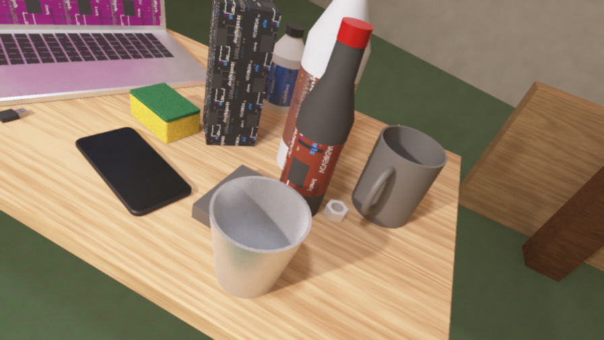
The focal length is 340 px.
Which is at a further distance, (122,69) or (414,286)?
(122,69)

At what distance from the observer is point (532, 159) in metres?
1.432

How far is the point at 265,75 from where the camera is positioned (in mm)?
448

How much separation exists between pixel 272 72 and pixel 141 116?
0.712 ft

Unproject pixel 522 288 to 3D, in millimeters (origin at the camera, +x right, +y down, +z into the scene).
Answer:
(864, 463, 1348)

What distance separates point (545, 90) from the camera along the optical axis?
129.4cm

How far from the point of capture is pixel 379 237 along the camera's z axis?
439 millimetres

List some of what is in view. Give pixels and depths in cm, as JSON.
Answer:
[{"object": "mug", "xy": [402, 177], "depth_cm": 40.4}, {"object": "laptop", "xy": [87, 50], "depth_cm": 59.1}, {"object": "bottle", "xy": [284, 69], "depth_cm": 56.3}, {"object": "nut", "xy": [337, 208], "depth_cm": 45.4}]

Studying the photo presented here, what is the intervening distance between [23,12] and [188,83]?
0.971ft

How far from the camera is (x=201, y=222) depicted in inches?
15.20

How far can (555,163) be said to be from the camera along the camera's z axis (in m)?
1.405

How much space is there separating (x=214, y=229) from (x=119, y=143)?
0.805 ft

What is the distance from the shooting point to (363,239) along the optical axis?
0.430 m

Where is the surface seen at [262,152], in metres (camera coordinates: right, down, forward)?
(-0.059, -0.027, 0.515)

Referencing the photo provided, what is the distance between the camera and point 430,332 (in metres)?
0.353

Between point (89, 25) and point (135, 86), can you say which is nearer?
point (135, 86)

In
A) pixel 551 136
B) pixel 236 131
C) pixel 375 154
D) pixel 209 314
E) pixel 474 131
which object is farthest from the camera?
pixel 474 131

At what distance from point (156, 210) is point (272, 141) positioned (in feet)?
0.715
